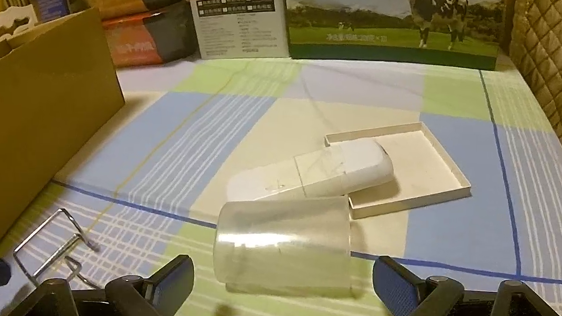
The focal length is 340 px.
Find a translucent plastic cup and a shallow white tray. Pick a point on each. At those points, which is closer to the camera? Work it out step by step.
Translucent plastic cup: pixel (270, 247), depth: about 17.3 cm
Shallow white tray: pixel (427, 177), depth: about 23.4 cm
Compare the depths: 17.3 < 23.4
Answer: translucent plastic cup
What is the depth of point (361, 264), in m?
0.19
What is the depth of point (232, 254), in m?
0.18
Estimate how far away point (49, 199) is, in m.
0.26
